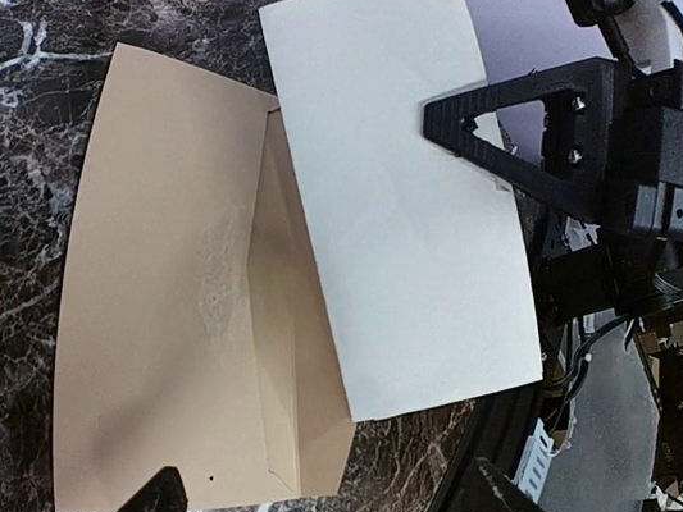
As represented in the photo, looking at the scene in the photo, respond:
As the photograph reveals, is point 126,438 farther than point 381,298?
No

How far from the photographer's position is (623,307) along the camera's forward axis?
1.035ft

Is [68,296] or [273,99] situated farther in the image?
[273,99]

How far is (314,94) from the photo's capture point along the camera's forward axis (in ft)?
0.579

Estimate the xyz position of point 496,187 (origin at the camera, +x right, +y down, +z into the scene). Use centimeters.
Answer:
(6.6, -2.9, 17.7)

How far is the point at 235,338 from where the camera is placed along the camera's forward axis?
190mm

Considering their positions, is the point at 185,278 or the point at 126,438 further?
the point at 185,278

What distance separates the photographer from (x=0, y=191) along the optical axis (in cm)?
13.9

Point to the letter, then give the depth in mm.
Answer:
(403, 202), 181 mm

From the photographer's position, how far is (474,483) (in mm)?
80

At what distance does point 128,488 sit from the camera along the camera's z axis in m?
0.141

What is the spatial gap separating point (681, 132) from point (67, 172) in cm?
24.0

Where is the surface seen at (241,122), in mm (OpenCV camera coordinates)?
(-54, -73, 229)

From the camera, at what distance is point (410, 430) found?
0.799 ft

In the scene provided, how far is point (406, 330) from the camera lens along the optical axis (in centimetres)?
18.5

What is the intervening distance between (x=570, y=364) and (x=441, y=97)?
341 mm

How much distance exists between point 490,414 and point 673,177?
22.7 centimetres

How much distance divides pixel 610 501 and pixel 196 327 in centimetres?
54.0
